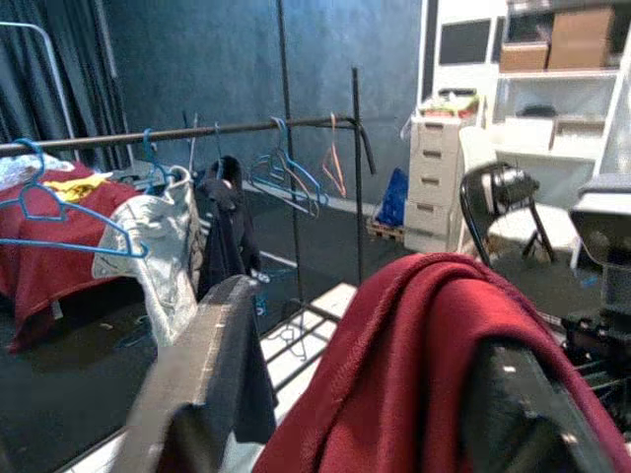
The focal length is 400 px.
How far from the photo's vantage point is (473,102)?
6.122ft

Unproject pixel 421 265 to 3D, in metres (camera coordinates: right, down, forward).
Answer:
(0.025, 0.007, 0.097)

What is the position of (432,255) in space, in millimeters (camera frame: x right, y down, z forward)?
(28, 5, 98)

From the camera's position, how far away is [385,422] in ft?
0.27

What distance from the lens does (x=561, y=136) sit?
5.420 feet

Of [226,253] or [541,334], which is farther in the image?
[226,253]

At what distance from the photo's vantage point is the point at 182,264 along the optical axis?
75.6cm

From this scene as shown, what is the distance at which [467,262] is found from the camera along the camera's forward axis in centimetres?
9.9

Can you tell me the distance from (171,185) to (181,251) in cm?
12.7

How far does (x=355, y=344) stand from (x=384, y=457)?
0.03m

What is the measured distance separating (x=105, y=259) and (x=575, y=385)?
2.341ft

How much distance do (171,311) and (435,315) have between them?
0.65 m

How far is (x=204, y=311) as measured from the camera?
93mm

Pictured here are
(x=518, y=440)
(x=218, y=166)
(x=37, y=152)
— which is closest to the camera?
(x=518, y=440)

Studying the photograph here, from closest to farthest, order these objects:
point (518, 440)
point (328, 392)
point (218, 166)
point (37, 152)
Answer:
point (518, 440) → point (328, 392) → point (37, 152) → point (218, 166)

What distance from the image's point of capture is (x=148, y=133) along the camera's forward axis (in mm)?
707

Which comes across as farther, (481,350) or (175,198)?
(175,198)

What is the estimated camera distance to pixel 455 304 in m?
0.08

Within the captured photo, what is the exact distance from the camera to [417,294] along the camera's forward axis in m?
0.09

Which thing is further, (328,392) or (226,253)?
(226,253)

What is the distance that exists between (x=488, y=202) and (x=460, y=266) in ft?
3.60

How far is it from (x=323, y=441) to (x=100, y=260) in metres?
0.69

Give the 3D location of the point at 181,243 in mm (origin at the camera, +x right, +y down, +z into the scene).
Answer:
(-259, 17, 755)
